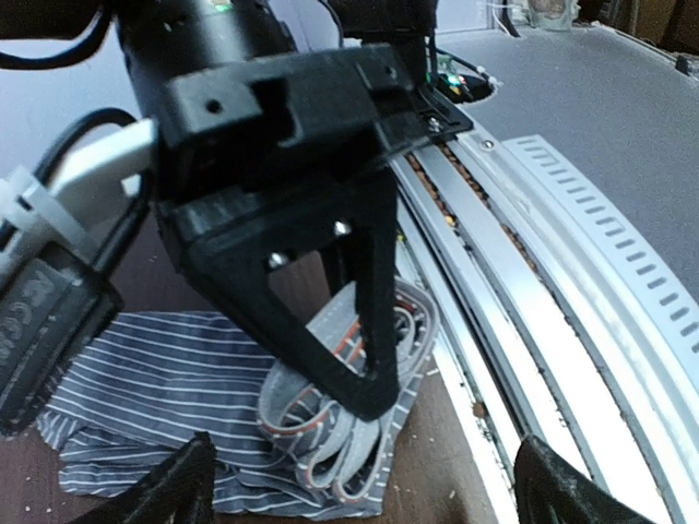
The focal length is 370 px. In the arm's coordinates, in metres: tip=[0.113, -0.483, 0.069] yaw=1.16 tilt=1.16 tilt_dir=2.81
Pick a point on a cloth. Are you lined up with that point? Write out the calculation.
Cloth: pixel (164, 377)
Going straight down, the gripper lands at: (375, 472)
Error right in the image ≈ -0.117 m
Error up in the image ≈ 0.047 m
Image right, in the arm's axes = (cos(yaw), sin(yaw)) = (cos(1.16), sin(1.16)) = (0.399, 0.917)
Image up, in the arm's axes = (-sin(yaw), cos(yaw)) = (-0.917, 0.399)
Move = error right × image right + error up × image up = -0.117 × (0.399, 0.917) + 0.047 × (-0.917, 0.399) = (-0.090, -0.089) m
New position = tip + move = (0.113, -0.483) + (-0.090, -0.089) = (0.023, -0.572) m
Length of the move = √((-0.090)² + (-0.089)²) = 0.127 m
Lined up (within 0.02 m)? 0.127 ≥ 0.02, so no
